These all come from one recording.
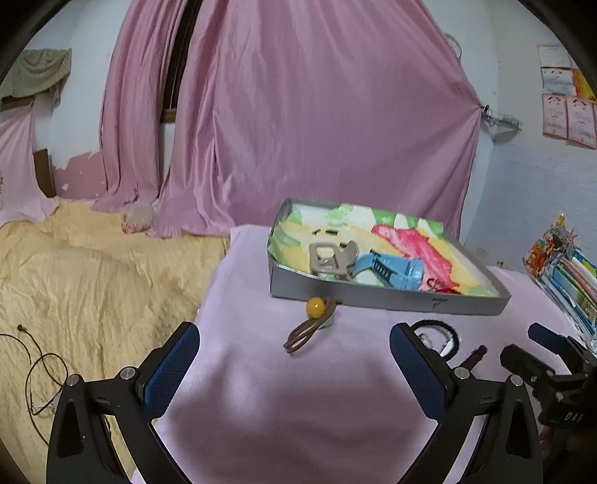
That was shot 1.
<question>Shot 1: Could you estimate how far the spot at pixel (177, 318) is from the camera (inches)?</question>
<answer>18.3</answer>
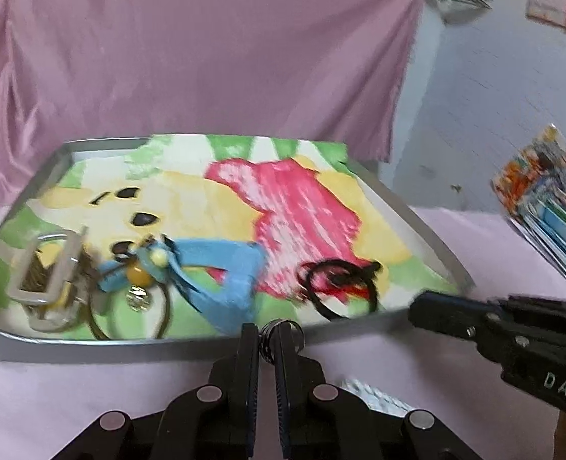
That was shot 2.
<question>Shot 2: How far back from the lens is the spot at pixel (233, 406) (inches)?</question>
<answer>2.8</answer>
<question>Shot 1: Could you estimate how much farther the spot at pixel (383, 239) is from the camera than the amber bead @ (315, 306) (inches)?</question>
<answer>7.9</answer>
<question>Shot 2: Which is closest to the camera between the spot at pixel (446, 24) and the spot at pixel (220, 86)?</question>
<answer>spot at pixel (220, 86)</answer>
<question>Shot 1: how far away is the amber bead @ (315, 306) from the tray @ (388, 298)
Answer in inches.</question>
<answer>3.1</answer>
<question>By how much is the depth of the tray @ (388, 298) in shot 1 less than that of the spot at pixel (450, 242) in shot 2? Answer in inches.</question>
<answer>5.3</answer>
